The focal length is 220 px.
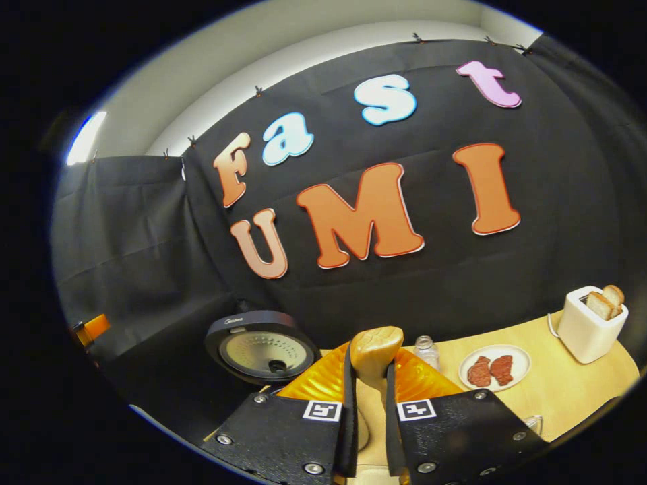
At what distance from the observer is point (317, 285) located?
0.76 metres

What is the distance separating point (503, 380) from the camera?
268mm

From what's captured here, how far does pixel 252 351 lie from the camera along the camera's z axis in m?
0.37

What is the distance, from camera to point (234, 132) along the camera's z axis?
2.685ft

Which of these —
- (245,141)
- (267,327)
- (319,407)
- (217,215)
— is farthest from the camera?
(217,215)

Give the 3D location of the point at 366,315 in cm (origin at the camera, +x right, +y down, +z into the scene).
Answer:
(14.2, 28.7, 70.0)

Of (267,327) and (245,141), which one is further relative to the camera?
(245,141)

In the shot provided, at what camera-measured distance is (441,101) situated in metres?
0.45

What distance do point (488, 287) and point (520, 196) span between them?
0.33m

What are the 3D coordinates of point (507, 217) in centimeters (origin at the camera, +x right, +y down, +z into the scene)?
(50.1, -8.3, 43.7)

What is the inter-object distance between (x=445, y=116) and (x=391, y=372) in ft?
2.25

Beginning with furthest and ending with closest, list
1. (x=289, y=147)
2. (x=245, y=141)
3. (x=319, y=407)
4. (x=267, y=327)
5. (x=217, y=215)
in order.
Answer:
(x=217, y=215) > (x=245, y=141) > (x=289, y=147) > (x=267, y=327) > (x=319, y=407)

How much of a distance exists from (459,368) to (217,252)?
3.639ft

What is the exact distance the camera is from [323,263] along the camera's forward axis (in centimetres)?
72.2

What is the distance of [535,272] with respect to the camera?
1.364 feet

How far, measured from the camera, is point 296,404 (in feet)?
0.21

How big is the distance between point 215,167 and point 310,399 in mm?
1093

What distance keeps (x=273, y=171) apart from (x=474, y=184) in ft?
2.18

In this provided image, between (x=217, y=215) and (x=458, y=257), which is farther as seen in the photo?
(x=217, y=215)

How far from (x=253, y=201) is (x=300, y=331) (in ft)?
2.07

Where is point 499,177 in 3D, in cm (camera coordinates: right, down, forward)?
(46.9, -21.3, 42.7)

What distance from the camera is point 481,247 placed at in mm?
490

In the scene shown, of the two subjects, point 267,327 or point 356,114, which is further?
point 356,114
